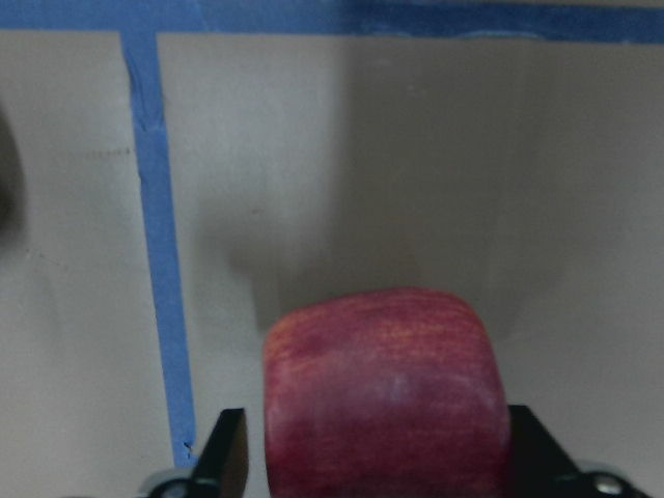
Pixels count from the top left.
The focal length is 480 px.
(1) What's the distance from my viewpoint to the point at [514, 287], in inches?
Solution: 7.0 inches
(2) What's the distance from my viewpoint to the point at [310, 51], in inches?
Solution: 5.7 inches
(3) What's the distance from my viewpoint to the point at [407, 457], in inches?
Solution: 4.6 inches
